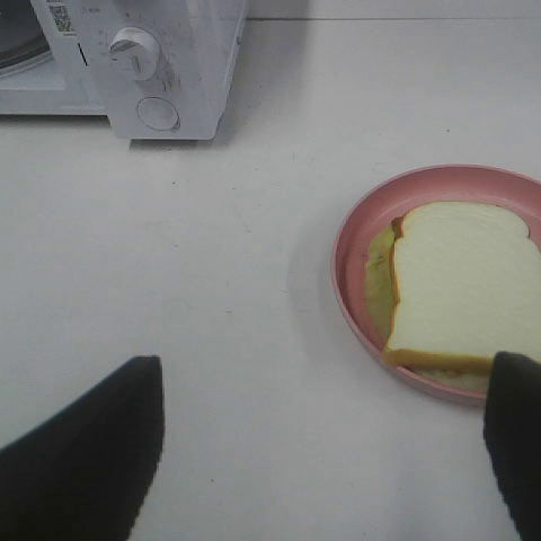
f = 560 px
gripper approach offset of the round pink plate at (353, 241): 0.307m
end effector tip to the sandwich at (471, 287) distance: 0.264m
